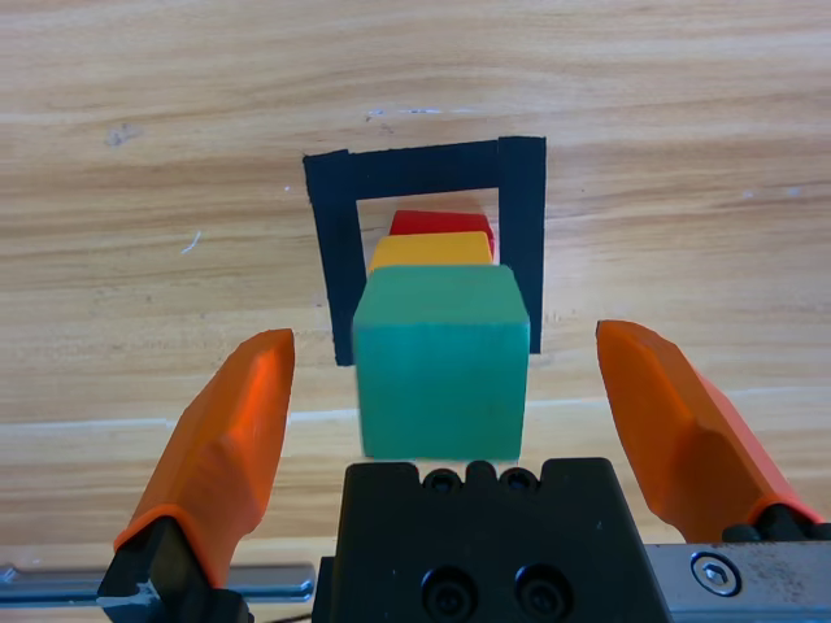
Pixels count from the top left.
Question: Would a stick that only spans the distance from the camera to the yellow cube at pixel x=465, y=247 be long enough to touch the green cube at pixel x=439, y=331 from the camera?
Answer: Yes

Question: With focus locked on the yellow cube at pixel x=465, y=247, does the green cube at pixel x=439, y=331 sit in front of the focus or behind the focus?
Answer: In front of the focus

